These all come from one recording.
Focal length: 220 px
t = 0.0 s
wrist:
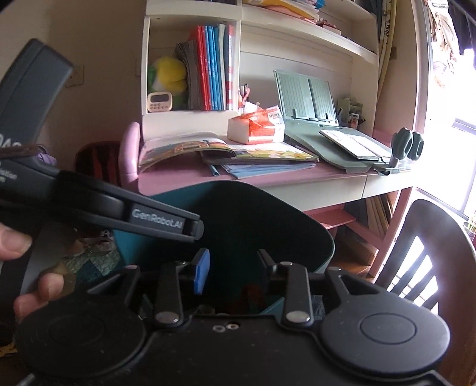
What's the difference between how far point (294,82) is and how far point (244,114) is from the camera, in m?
0.260 metres.
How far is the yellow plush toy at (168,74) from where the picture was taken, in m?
0.599 metres.
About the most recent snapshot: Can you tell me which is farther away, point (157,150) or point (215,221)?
Point (157,150).
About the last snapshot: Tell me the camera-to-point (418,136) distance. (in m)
0.432 metres.
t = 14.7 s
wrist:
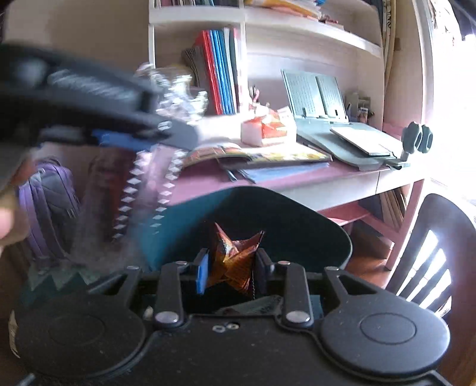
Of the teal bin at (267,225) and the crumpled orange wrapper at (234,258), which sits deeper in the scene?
The teal bin.
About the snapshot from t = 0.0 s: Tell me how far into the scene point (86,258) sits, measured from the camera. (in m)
0.653 metres.
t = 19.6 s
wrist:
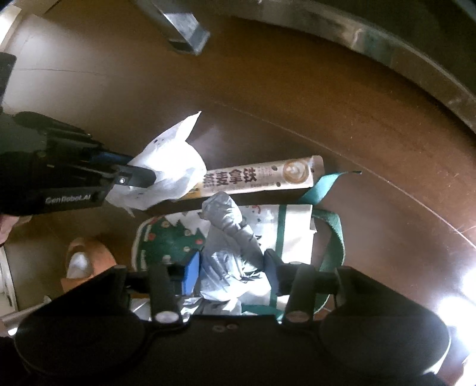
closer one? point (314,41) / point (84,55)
Point (314,41).
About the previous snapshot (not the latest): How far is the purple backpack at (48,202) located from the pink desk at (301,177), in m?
0.788 metres.
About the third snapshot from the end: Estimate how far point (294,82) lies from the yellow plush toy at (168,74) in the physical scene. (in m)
0.506 metres.
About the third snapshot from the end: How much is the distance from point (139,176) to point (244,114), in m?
0.311 metres.
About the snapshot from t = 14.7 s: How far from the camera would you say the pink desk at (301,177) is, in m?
0.426 metres.
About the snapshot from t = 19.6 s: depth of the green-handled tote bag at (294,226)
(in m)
0.185 metres.
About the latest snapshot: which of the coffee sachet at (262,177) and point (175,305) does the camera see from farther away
The coffee sachet at (262,177).
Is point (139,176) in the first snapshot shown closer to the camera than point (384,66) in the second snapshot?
Yep.
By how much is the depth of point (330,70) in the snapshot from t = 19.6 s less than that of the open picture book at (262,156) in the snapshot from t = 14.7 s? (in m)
0.275 metres.
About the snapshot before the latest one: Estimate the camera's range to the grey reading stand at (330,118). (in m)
0.832 metres.
